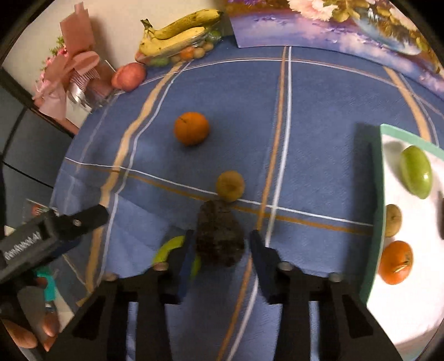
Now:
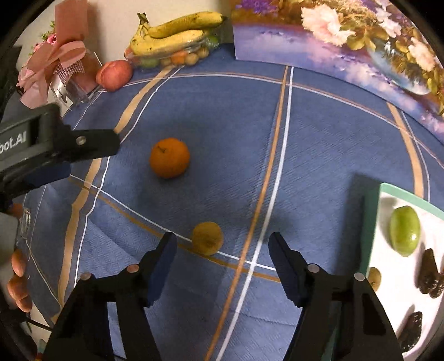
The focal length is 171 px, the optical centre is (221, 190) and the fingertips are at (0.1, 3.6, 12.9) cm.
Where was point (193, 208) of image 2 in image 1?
[216, 165]
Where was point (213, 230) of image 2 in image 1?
[234, 176]
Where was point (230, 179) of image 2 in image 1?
[245, 138]
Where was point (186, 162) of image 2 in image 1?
[206, 129]
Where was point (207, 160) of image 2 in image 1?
[223, 126]
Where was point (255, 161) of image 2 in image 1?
[265, 121]
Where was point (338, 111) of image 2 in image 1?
[335, 76]
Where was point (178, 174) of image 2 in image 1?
[199, 140]
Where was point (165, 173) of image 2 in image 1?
[188, 139]
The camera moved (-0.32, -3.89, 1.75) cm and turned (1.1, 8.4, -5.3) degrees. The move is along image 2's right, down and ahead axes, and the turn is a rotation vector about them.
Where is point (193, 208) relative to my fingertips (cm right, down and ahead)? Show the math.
In image 1: (216, 165)
Lens distortion: small
With the camera's turn undone = (216, 165) rotated by (-1.1, -8.4, 5.3) degrees = (193, 166)
Disparity in y = 166 − 208 = -42 px
Pixels from centre = 166 − 190 = -24 px
Depth = (focal length × move down − pixels from centre × move ahead) ÷ disparity = (171 × (-3.89) − (-24) × 1.75) ÷ (-42) = (-665.19 − (-42)) ÷ (-42) = -623.19 ÷ (-42) = 14.8 cm
Right of the camera = (x − centre x) × depth ÷ focal length = (193 − 221) × 14.8 ÷ 171 = -2.4 cm
Down from the camera = (y − centre y) × depth ÷ focal length = (208 − 190) × 14.8 ÷ 171 = 1.6 cm
Offset = (right, down, depth) − fingertips = (-2.4, 1.6, 14.8) − (0.1, 3.6, 12.9) = (-2.5, -2.0, 1.9) cm
Between the fingers? no
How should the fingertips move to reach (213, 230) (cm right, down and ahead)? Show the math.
In image 1: (234, 176)
Lens distortion: small
With the camera's turn undone = (234, 176) rotated by (-1.1, -8.4, 5.3) degrees = (210, 179)
Disparity in y = 179 − 230 = -51 px
Pixels from centre = 179 − 190 = -11 px
Depth = (focal length × move down − pixels from centre × move ahead) ÷ disparity = (171 × (-3.89) − (-11) × 1.75) ÷ (-51) = (-665.19 − (-19.25)) ÷ (-51) = -645.94 ÷ (-51) = 12.7 cm
Right of the camera = (x − centre x) × depth ÷ focal length = (213 − 221) × 12.7 ÷ 171 = -0.6 cm
Down from the camera = (y − centre y) × depth ÷ focal length = (230 − 190) × 12.7 ÷ 171 = 3.0 cm
Offset = (right, down, depth) − fingertips = (-0.6, 3.0, 12.7) − (0.1, 3.6, 12.9) = (-0.7, -0.6, -0.2) cm
Between the fingers? yes
